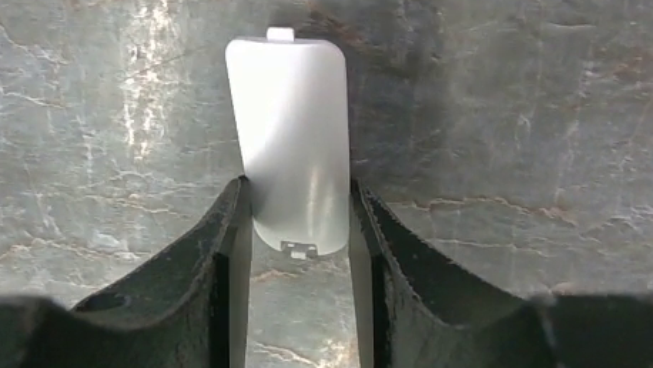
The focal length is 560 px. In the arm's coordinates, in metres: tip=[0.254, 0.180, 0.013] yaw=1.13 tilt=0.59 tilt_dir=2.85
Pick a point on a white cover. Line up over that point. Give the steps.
White cover: at (290, 124)
Going straight down, the gripper lands at: (299, 193)
Offset right in the picture ~ 0.000 m
Offset up in the picture ~ 0.022 m
Picture right, in the arm's axes = (cos(yaw), sin(yaw)) = (cos(1.13), sin(1.13)) = (0.427, 0.904)
Picture up, in the arm's axes = (-sin(yaw), cos(yaw)) = (-0.904, 0.427)
Move = offset right * picture right + offset up * picture up = 0.000 * (0.427, 0.904) + 0.022 * (-0.904, 0.427) = (-0.020, 0.009) m
Goal = tip + move = (0.254, 0.180) + (-0.020, 0.009) = (0.234, 0.189) m
Length of the move = sqrt((-0.020)**2 + 0.009**2) = 0.022 m
Lined up to begin with (within 0.02 m)? 0.022 >= 0.02, so no
